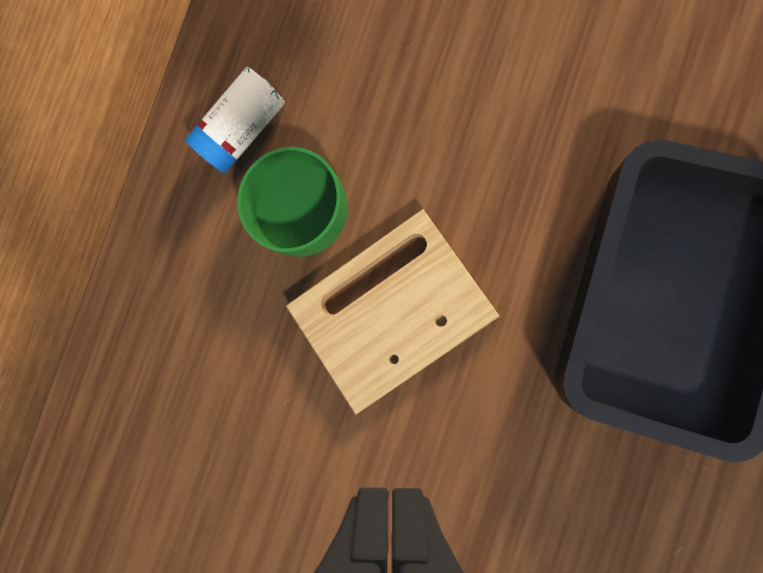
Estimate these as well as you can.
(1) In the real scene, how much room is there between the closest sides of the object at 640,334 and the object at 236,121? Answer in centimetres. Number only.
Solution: 17
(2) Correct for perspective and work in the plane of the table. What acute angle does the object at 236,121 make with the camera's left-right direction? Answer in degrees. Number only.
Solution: 48
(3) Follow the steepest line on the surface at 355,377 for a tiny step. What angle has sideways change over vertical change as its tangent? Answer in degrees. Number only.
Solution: 90
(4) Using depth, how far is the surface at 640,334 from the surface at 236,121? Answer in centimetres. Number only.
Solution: 22
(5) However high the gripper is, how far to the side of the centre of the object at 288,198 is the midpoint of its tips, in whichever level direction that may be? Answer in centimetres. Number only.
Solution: 13
